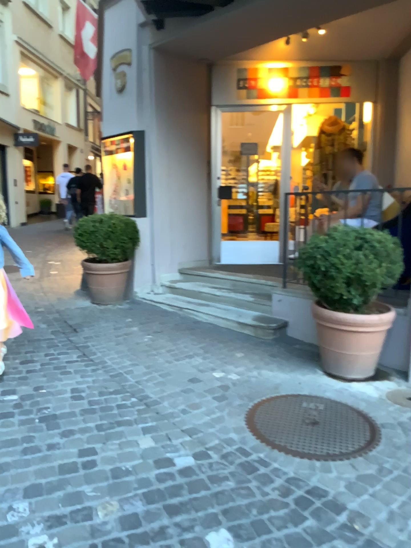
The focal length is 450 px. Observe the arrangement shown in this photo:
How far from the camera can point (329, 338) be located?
121 inches

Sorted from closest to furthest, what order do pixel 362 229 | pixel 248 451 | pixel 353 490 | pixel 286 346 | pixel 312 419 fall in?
pixel 353 490 → pixel 248 451 → pixel 312 419 → pixel 362 229 → pixel 286 346

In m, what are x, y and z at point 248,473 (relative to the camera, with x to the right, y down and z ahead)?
(0.20, 0.93, 2.04)

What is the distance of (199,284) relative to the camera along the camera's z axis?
4.95 meters

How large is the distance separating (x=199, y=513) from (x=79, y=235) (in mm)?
3558

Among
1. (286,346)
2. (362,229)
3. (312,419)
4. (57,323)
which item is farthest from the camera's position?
(57,323)

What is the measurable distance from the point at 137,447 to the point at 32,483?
19.7 inches

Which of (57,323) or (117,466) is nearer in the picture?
(117,466)

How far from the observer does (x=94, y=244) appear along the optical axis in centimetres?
477

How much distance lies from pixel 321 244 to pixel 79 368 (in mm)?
1874

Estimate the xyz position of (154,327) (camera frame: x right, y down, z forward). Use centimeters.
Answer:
(-47, 55, 420)

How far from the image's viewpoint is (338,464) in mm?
2121

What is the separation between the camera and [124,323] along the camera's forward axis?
14.1 feet

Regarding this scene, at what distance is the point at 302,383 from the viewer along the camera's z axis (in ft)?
9.98

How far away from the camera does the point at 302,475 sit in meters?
2.03

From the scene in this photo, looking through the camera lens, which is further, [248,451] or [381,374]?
[381,374]

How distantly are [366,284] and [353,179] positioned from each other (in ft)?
6.96

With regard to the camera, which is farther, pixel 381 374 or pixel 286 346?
pixel 286 346

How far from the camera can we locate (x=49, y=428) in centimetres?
237

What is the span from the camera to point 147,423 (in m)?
2.44

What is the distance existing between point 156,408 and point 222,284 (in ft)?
7.55

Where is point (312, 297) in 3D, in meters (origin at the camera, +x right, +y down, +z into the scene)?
(0.76, 0.21, 3.20)

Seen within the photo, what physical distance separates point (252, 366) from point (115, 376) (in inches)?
39.0
